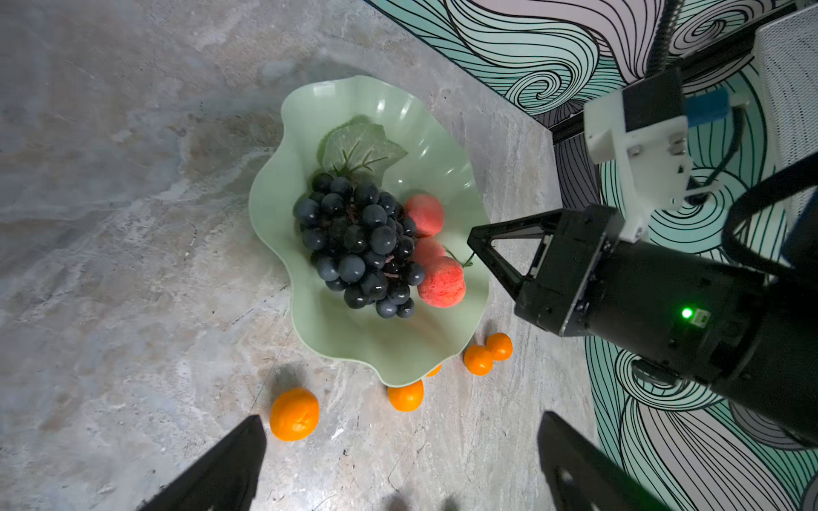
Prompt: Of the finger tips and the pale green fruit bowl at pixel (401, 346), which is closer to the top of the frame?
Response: the pale green fruit bowl at pixel (401, 346)

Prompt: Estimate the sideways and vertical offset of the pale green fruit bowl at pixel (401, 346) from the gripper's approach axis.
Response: right: 0.1 centimetres, down: 7.6 centimetres

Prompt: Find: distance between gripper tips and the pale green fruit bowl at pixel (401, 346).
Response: 14.3 centimetres

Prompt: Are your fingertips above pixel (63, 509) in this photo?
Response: yes

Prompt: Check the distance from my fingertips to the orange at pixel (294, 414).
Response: 12.6 centimetres

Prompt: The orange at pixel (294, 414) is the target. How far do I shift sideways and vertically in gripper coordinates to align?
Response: left: 7.0 centimetres, down: 8.1 centimetres

